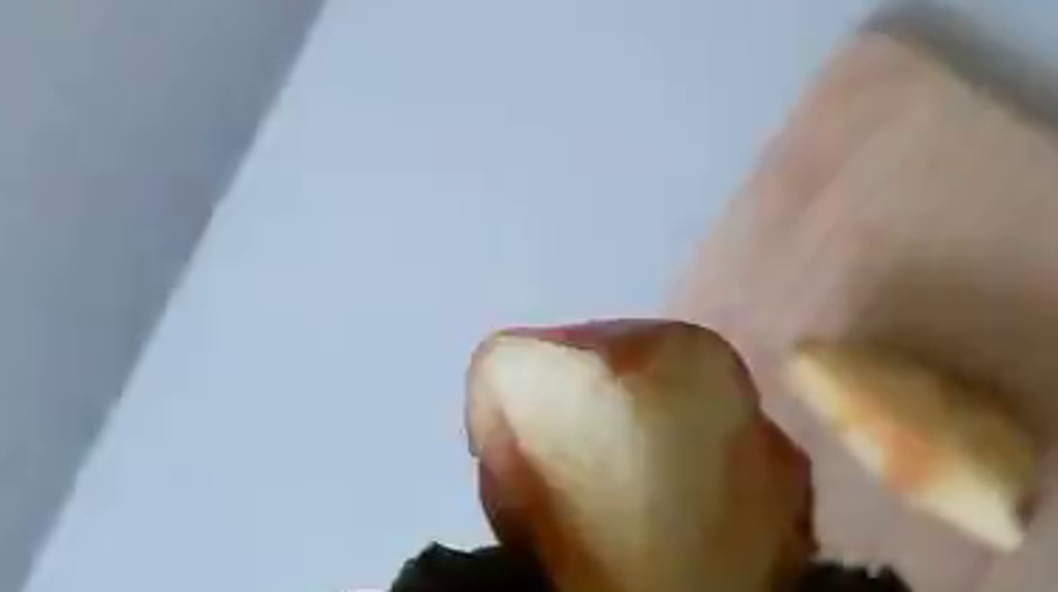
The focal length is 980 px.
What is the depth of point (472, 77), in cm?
33.0
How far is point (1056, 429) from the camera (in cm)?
21.8
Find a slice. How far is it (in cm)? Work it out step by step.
Position in the image: (921, 429)
Endpoints: (888, 485), (944, 378)
Apparent span = sqrt((944 - 888)^2 + (485 - 378)^2) = 121 px
True span: about 2.7 cm
Distance from the camera = focal length * true span / apparent span = 980 * 2.7 / 121 = 21.9 cm
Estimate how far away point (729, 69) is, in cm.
27.8
